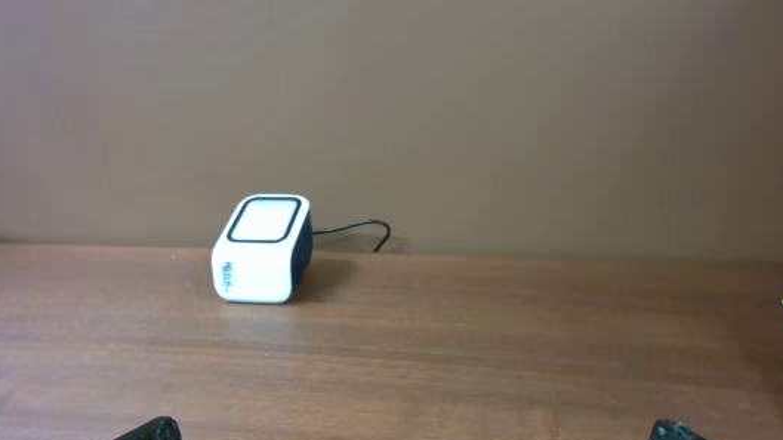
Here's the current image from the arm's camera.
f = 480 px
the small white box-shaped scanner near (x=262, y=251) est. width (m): 0.105
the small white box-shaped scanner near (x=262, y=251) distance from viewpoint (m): 0.508
